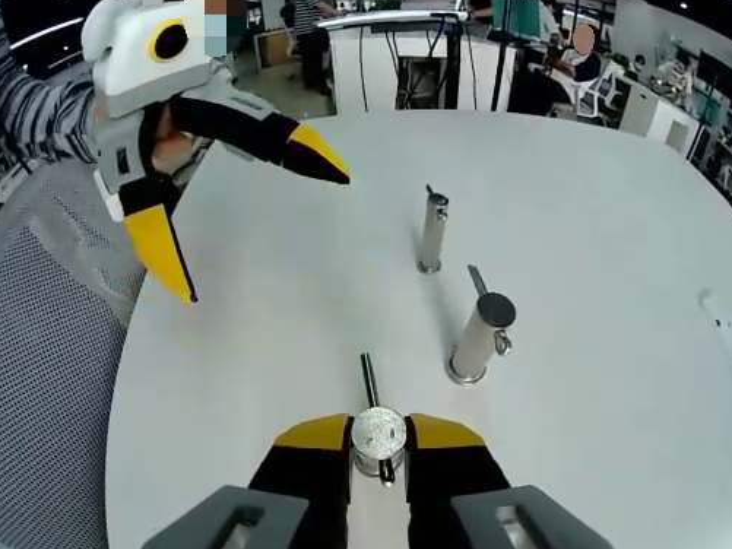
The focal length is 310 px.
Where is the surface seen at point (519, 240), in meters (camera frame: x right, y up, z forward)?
(0.136, 0.031, 0.250)

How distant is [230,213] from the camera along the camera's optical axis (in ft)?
0.957

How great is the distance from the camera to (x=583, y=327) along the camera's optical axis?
0.618 ft

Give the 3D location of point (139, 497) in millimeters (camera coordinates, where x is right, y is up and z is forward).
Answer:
(-144, -141, 117)

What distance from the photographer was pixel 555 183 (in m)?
0.315

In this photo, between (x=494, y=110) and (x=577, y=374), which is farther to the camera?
(x=494, y=110)

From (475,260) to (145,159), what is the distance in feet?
0.778

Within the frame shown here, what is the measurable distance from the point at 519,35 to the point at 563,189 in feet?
5.060

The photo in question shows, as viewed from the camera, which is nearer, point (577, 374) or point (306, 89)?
point (577, 374)

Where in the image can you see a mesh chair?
(22, 359)

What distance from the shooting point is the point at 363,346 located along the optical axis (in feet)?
0.627

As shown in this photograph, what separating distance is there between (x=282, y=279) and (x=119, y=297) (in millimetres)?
170

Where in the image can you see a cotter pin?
[367,374]

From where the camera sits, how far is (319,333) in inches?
7.81

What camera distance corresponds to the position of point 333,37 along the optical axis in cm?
149.0

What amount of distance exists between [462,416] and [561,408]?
0.068m

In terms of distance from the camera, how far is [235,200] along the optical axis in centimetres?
30.7

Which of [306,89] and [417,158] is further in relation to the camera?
[306,89]

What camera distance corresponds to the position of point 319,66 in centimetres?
288.6
